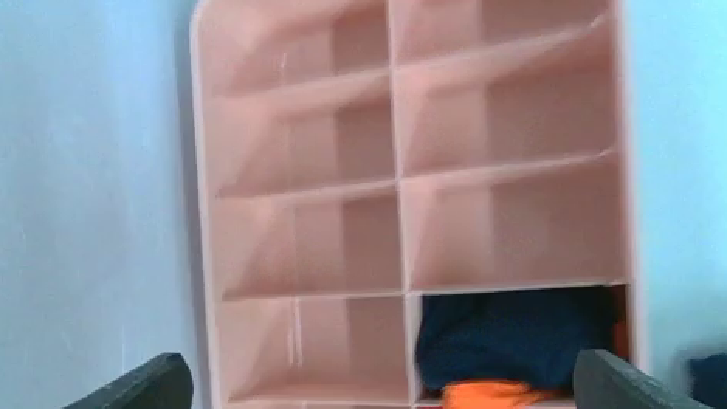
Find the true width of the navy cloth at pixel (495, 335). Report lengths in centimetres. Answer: Approximately 5.0 centimeters.
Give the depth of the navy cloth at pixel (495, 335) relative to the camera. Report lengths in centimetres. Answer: Estimated at 35.9 centimeters.
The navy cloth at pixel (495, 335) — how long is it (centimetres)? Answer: Around 10.6 centimeters, longest side.
